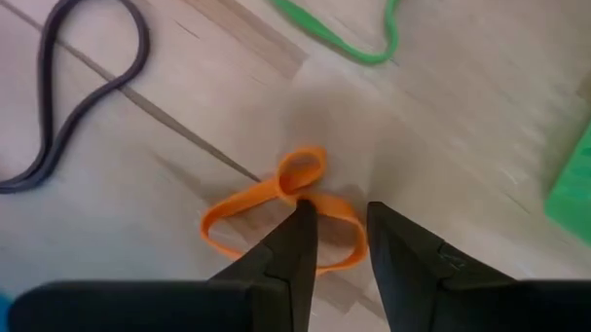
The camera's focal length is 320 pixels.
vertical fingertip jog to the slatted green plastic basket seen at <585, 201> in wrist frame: 1.3 centimetres up
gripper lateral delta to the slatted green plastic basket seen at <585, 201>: 6.8 centimetres right
